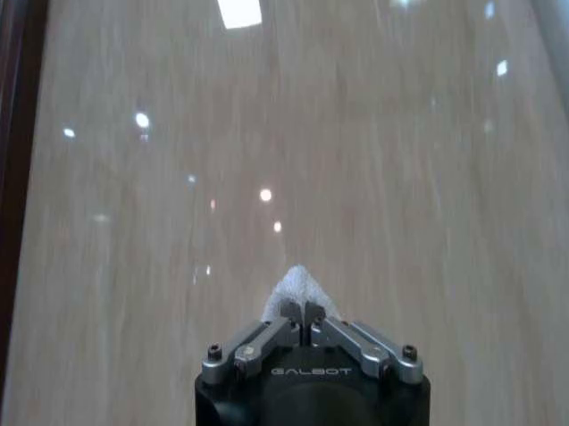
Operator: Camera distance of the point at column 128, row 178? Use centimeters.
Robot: About 31 centimeters.
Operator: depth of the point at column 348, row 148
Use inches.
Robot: Estimated at 12 inches.
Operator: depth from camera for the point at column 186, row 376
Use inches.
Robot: About 10 inches from the camera.
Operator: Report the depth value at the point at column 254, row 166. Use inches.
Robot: Approximately 12 inches.
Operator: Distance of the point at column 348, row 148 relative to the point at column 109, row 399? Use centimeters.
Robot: That's roughly 30 centimeters.
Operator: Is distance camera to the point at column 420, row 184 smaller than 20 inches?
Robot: yes
